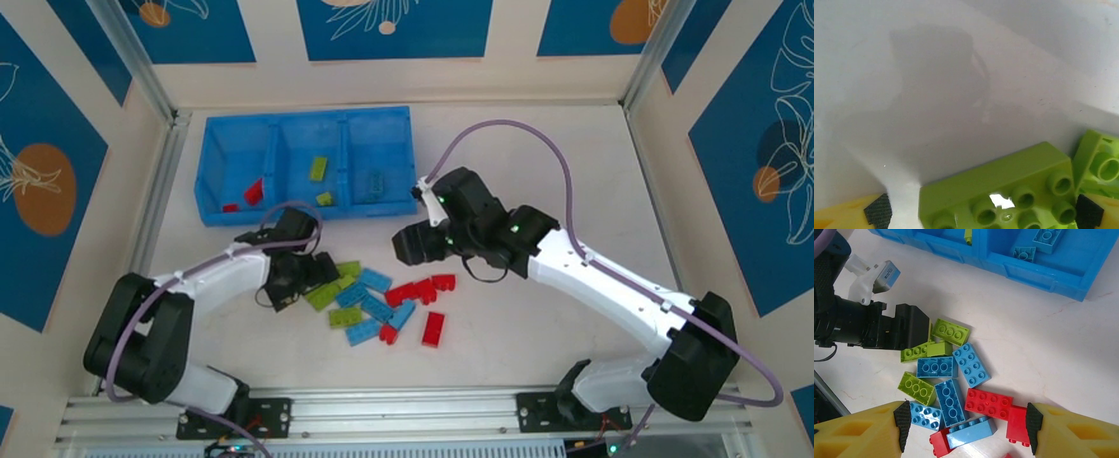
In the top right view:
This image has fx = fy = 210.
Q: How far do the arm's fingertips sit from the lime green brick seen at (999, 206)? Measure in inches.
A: 0.5
